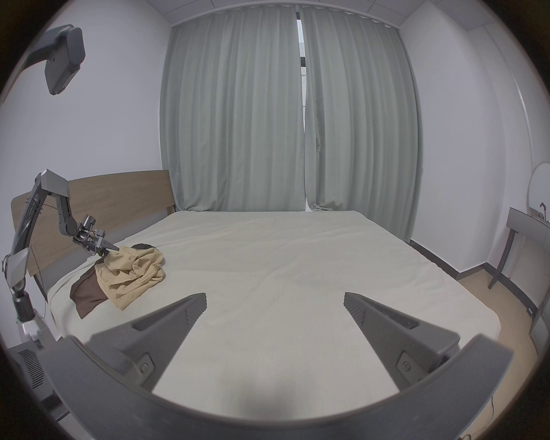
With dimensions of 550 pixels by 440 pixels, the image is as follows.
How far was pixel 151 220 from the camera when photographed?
1.18 m

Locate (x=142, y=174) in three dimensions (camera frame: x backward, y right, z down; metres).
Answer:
(-1.019, -1.177, -0.412)

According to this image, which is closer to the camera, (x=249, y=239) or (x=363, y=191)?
(x=249, y=239)

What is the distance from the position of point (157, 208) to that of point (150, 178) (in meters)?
0.30

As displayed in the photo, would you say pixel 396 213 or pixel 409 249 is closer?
pixel 409 249

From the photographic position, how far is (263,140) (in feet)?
4.17

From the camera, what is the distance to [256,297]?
1.428 feet

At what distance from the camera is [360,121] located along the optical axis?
3.715 ft

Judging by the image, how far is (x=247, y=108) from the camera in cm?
118.1

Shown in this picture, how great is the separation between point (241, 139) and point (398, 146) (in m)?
1.58

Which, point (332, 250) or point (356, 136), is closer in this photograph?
point (332, 250)

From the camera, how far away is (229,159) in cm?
136.1

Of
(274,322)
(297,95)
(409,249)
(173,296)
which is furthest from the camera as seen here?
(297,95)

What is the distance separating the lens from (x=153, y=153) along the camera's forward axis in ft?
3.95

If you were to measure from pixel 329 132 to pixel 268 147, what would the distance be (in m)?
0.58

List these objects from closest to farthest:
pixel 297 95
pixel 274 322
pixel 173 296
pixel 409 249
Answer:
pixel 274 322 → pixel 173 296 → pixel 409 249 → pixel 297 95

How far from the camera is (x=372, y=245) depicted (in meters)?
0.72

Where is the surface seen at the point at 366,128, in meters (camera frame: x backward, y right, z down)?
(-1.154, 0.894, -0.887)

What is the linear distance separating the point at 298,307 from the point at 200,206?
1458mm

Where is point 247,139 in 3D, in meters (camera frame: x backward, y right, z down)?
(-1.284, -0.254, -0.764)

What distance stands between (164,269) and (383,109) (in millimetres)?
2108

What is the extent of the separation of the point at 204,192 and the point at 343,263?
1.43 meters

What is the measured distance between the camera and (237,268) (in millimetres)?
585
